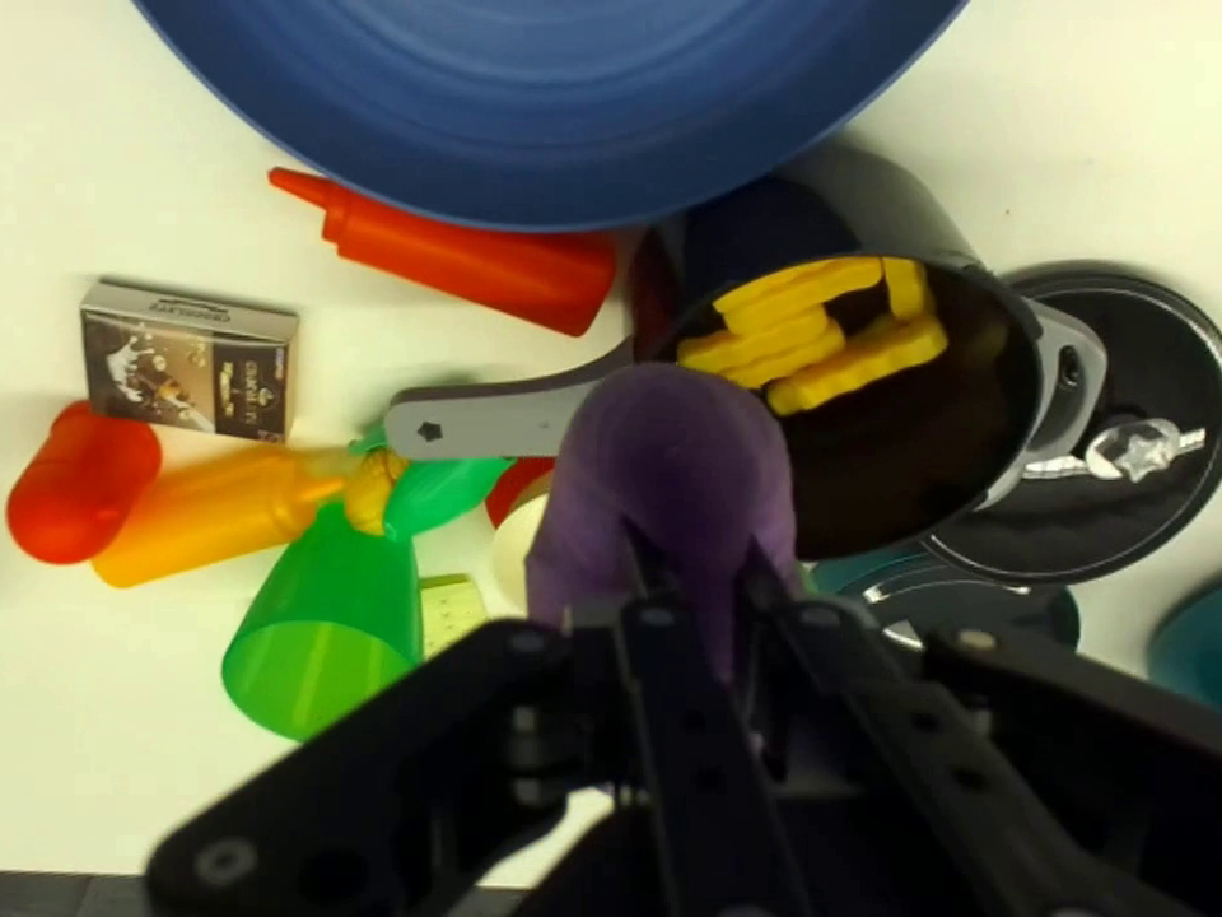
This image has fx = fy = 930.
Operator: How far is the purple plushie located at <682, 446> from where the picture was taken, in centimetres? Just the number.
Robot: 16.2
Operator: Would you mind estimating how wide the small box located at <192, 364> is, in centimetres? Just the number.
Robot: 5.2
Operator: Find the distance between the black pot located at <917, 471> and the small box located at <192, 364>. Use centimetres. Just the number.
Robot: 25.6
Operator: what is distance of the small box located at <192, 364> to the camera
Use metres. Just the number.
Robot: 0.339
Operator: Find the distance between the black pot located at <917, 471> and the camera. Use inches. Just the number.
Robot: 12.4
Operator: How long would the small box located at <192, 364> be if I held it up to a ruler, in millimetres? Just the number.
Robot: 75
